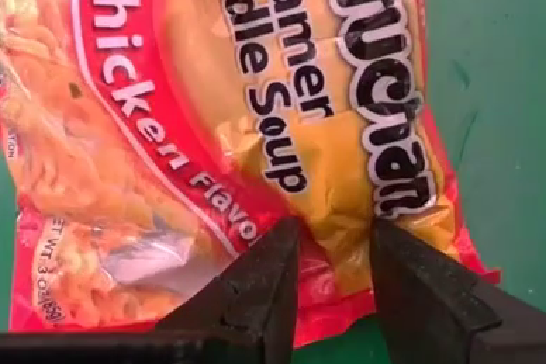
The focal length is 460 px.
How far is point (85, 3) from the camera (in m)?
0.100
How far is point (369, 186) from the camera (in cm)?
10.1
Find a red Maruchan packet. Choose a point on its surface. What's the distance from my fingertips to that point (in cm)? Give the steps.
Where the fingertips would meet: pixel (336, 238), depth ≈ 11.0 cm
Red Maruchan packet: pixel (210, 111), depth ≈ 10.4 cm
Forward = object depth − fingertip depth = 10.4 − 11.0 = -0.6 cm
Right of the fingertips ≈ -2.9 cm
Down from the fingertips ≈ -3.0 cm
Straight-line distance = √(forward² + right² + down²) = √((-0.6)² + (-2.9)² + (-3.0)²) = 4.2 cm
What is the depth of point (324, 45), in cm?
9.5
